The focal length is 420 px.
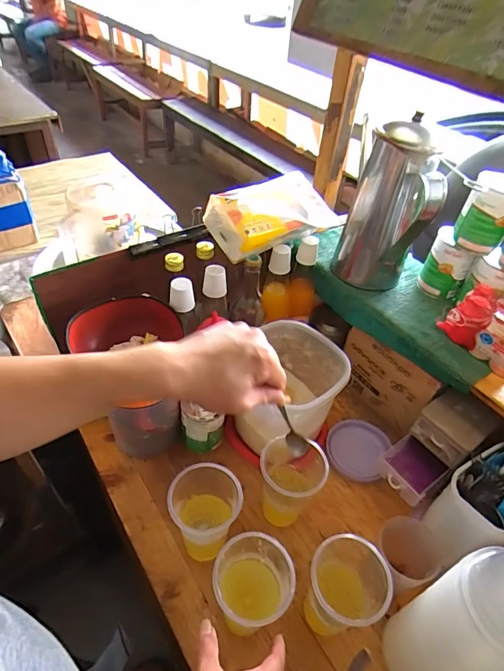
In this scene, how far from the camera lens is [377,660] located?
1.794 ft

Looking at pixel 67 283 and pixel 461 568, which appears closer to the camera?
pixel 461 568

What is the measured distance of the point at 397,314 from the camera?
0.697m

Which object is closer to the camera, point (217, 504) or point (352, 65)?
point (217, 504)

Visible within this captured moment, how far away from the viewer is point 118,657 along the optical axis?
1.315 feet

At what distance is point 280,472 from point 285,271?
33.4cm

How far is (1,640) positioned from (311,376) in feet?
1.870

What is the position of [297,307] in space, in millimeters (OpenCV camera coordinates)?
(87, -54, 806)

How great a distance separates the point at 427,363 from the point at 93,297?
1.787 feet

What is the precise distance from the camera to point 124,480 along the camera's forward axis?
685mm

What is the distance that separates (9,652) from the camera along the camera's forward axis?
26.0 centimetres

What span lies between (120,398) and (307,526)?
420 millimetres

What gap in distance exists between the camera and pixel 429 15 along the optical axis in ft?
1.430

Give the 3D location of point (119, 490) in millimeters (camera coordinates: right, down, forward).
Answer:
(-214, 252, 671)

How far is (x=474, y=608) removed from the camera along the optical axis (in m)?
0.377

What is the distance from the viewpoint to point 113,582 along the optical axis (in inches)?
49.86

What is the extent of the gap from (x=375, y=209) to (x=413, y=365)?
265 mm

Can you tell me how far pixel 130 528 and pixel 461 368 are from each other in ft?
1.829

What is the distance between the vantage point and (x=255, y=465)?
2.326 feet

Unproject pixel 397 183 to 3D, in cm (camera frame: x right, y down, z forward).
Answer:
(22.1, -23.2, 63.1)

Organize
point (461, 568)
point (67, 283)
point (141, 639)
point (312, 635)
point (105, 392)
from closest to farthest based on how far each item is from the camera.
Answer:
point (105, 392) < point (461, 568) < point (312, 635) < point (67, 283) < point (141, 639)

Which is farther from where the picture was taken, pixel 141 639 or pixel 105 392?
pixel 141 639

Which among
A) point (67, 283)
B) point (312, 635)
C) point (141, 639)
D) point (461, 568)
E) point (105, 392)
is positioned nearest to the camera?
point (105, 392)
